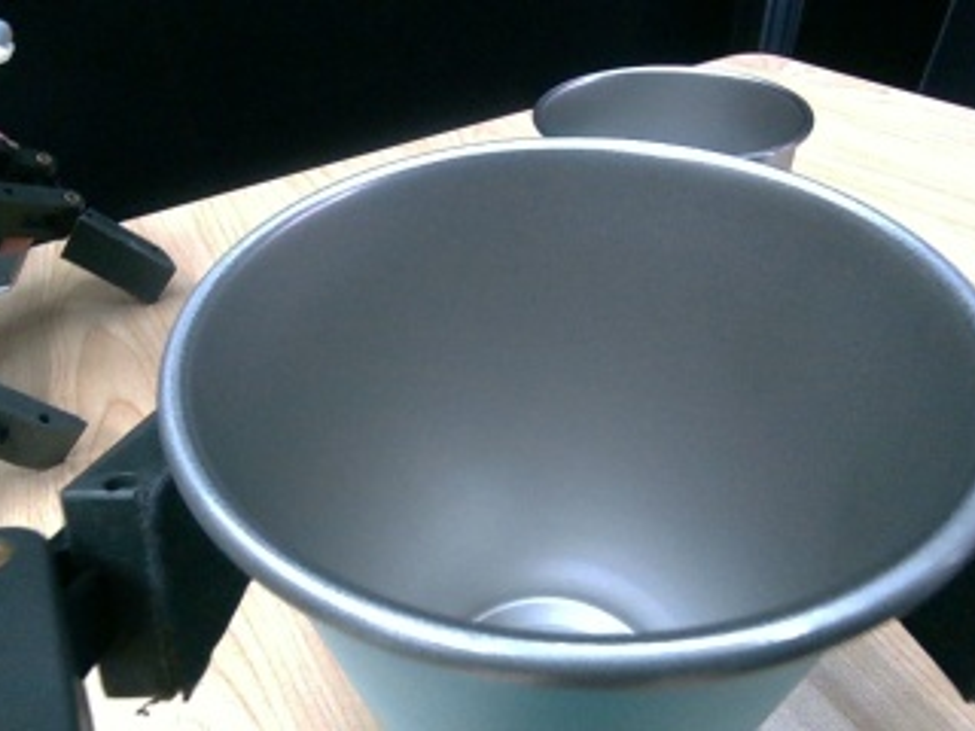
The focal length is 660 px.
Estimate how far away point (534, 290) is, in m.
0.12
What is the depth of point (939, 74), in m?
1.11
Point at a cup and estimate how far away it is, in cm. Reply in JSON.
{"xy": [677, 105], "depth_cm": 22.1}
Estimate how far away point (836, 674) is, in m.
0.15
